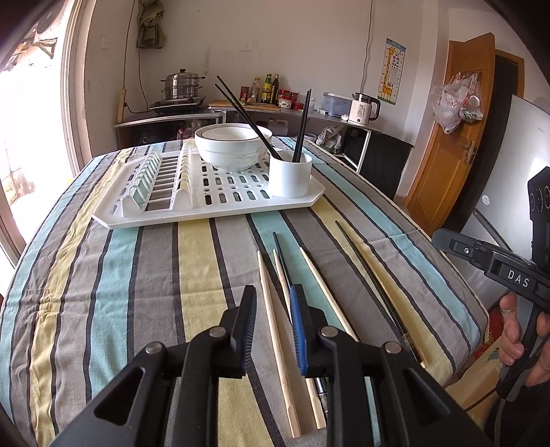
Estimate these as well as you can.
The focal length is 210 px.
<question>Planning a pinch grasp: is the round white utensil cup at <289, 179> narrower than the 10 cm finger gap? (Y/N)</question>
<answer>Y</answer>
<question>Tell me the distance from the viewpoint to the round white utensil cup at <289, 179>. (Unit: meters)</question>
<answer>Approximately 0.309 m</answer>
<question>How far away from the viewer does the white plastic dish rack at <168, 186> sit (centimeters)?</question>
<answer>Approximately 33.1 cm</answer>
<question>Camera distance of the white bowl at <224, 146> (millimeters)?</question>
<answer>Approximately 326 mm</answer>
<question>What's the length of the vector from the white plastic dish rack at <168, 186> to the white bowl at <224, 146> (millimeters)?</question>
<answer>Approximately 118 mm</answer>
